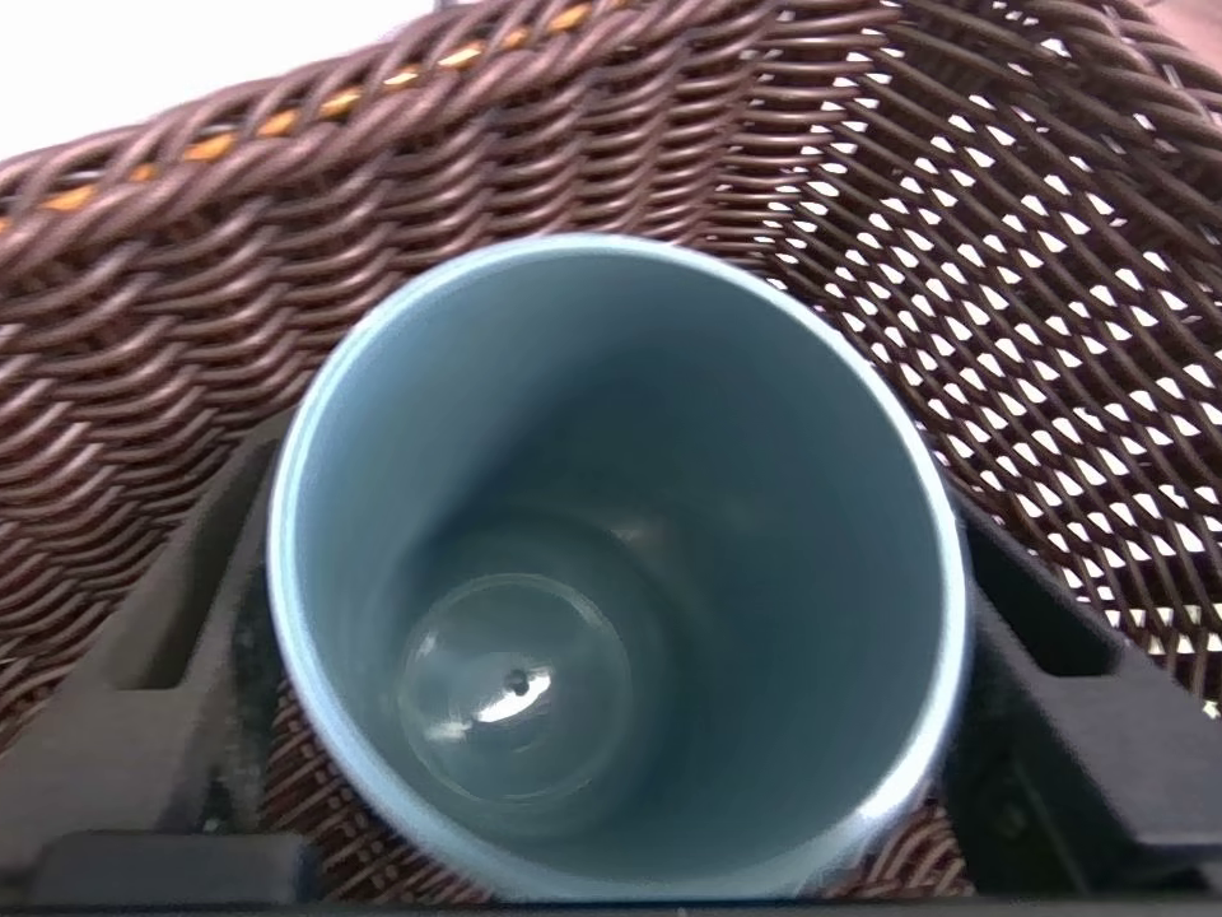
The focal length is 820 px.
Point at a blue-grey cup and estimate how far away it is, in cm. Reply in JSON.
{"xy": [615, 552], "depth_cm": 16.4}
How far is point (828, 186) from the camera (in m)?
0.20
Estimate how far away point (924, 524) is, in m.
0.10
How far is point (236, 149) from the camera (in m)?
0.11
